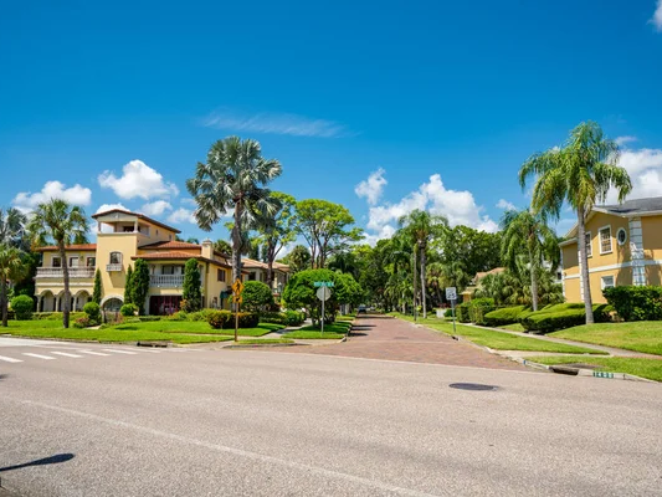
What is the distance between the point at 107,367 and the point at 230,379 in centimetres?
442

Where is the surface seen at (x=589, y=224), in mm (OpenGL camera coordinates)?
(16911, 1582, -30060)

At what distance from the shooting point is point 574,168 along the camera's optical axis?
24165 millimetres

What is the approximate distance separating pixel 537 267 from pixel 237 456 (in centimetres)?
3856

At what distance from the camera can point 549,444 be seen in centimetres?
565

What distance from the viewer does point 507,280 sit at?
44449 millimetres

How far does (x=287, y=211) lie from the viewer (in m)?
50.3

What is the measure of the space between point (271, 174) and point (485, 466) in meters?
31.6

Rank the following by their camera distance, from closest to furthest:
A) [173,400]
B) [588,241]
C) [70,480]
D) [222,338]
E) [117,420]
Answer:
1. [70,480]
2. [117,420]
3. [173,400]
4. [222,338]
5. [588,241]

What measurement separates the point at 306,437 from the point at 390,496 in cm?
198

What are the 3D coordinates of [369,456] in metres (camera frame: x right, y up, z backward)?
(0.43, -2.32, -5.15)

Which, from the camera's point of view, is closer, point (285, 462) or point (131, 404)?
point (285, 462)

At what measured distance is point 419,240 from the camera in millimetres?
51030

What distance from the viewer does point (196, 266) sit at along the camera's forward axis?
39.8m

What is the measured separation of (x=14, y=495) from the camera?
3924 millimetres

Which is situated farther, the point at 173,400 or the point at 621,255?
the point at 621,255

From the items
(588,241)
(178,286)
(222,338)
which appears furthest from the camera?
(178,286)

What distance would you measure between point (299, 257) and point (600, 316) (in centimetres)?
4743

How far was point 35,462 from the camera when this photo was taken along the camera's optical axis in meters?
4.99

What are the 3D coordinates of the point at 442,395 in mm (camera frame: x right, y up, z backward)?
(2143, -2823, -8821)

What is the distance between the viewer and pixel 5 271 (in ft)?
124

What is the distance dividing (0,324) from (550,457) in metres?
44.2

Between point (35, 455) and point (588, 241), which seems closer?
point (35, 455)
